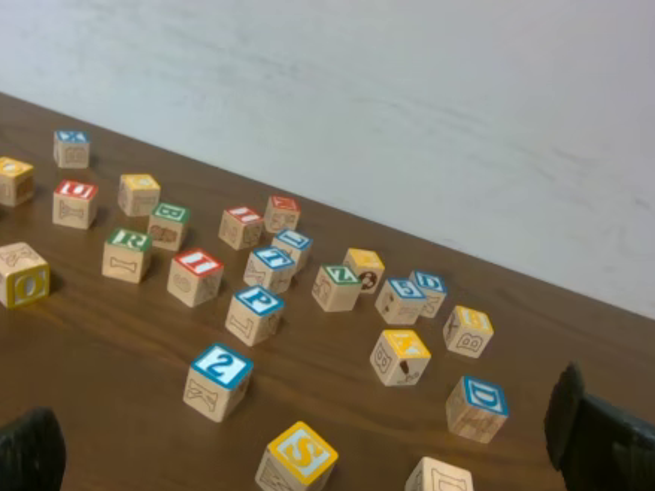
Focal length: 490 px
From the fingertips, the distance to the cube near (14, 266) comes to 29.2cm.
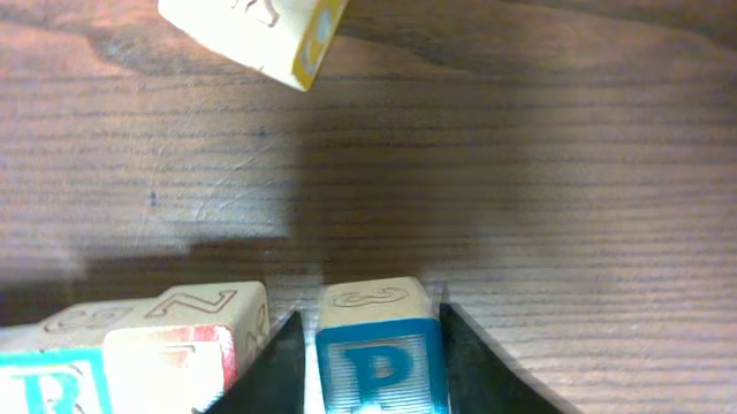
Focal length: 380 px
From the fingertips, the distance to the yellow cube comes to 7.5cm.
